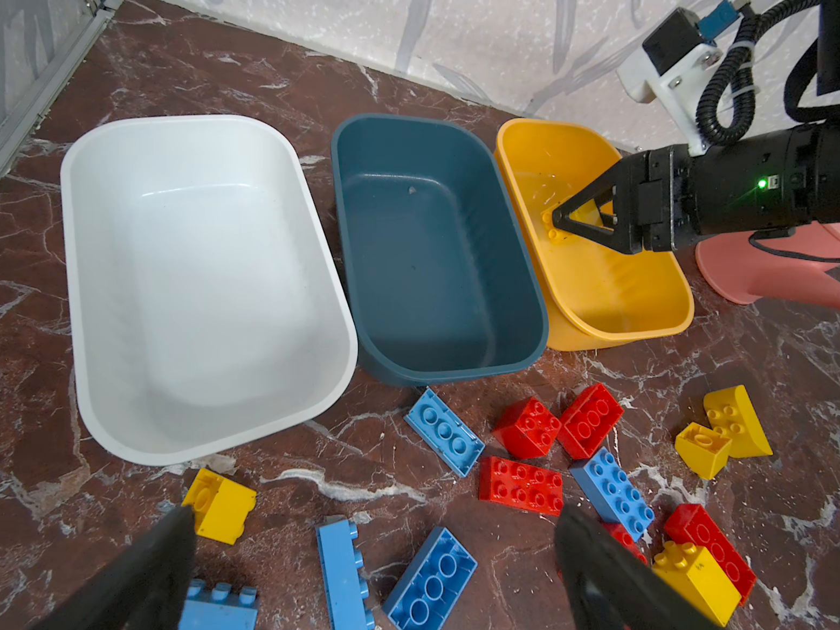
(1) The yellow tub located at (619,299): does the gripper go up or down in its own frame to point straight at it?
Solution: Move the gripper down.
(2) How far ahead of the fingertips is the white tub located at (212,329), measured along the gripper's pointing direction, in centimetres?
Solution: The white tub located at (212,329): 20.0 centimetres.
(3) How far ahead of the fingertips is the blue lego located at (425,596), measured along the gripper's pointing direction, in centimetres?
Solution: The blue lego located at (425,596): 7.7 centimetres.
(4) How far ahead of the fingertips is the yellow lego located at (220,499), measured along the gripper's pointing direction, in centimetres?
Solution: The yellow lego located at (220,499): 9.7 centimetres.
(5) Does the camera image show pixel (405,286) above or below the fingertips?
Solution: In the camera image, pixel (405,286) is above the fingertips.
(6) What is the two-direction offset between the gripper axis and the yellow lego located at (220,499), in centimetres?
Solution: Go 9.5 centimetres left and 10.8 centimetres down.
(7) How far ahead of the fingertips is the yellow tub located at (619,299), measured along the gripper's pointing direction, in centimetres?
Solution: The yellow tub located at (619,299): 31.1 centimetres.
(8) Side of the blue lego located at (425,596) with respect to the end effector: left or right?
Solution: Right for the blue lego located at (425,596).
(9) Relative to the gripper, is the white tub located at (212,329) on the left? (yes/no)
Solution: Yes
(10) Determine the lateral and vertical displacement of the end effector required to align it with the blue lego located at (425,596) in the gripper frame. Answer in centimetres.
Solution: The gripper should go 3.6 centimetres right and 17.3 centimetres down.
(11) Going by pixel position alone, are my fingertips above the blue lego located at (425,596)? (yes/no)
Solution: Yes.
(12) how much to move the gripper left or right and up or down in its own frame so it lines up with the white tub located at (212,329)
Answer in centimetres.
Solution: The sideways and vertical offset from the gripper's axis to the white tub located at (212,329) is 12.7 centimetres left and 4.8 centimetres down.
